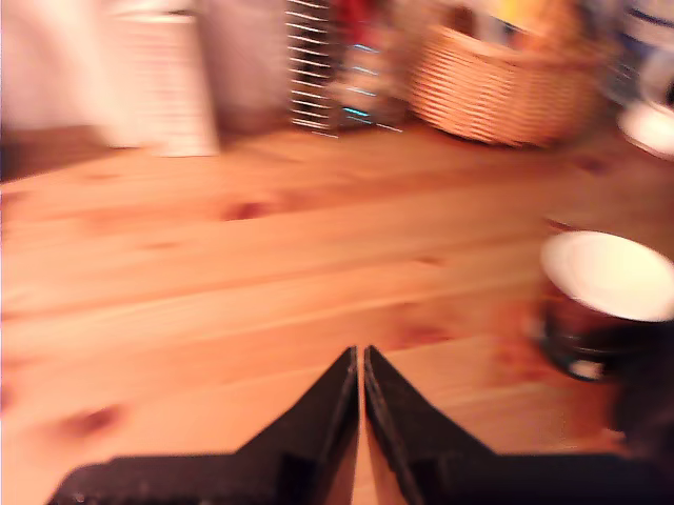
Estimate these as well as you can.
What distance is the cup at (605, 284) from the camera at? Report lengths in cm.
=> 36.4 cm
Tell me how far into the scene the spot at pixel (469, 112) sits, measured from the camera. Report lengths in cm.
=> 58.4 cm
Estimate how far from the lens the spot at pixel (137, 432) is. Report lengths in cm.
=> 31.4 cm
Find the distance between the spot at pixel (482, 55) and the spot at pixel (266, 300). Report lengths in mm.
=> 366 mm
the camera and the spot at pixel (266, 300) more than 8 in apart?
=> yep
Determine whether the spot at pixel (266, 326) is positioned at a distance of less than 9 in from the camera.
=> nope
